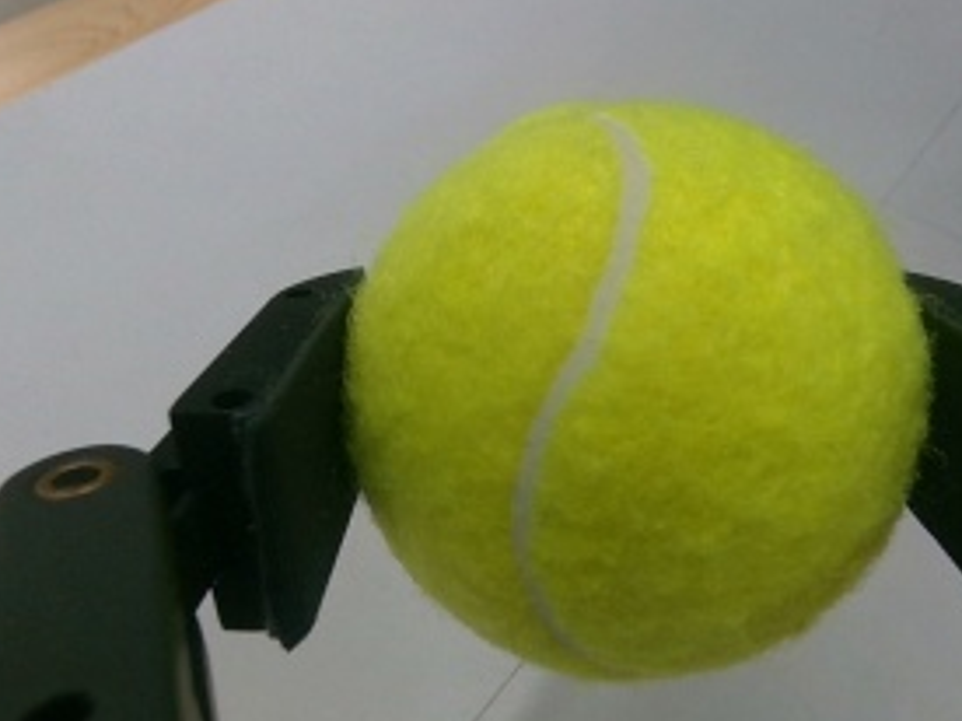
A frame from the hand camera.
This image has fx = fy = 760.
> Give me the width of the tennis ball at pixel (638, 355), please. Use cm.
6.8
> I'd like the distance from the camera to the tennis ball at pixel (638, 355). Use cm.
7.3
